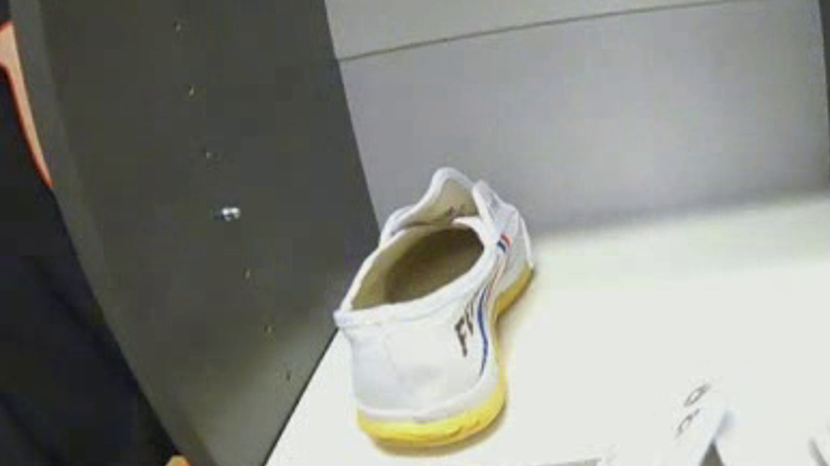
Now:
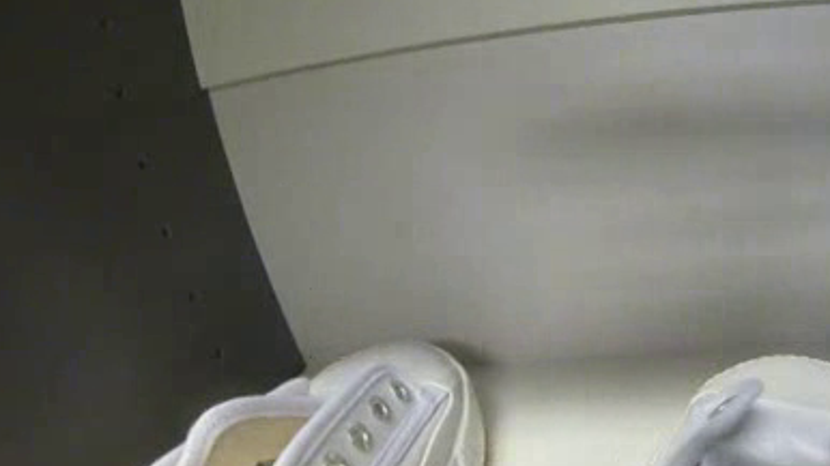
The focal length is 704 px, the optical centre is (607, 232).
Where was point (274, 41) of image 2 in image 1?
[391, 30]
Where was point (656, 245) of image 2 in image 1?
[616, 142]
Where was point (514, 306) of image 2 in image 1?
[536, 184]
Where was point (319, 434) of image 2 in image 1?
[479, 199]
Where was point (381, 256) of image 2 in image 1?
[451, 159]
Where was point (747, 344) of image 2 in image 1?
[672, 203]
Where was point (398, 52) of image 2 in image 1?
[470, 36]
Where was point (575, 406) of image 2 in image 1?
[577, 238]
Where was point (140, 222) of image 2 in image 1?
[321, 127]
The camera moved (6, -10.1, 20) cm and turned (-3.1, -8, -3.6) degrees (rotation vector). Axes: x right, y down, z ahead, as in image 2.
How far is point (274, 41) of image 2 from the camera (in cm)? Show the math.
Same point in image 1: (391, 30)
Lens distortion: too large to triangulate
Depth by eye ≈ 24.9 cm
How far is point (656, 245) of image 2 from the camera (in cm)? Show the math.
Same point in image 1: (616, 142)
Lens distortion: too large to triangulate
Depth by eye ≈ 27.7 cm
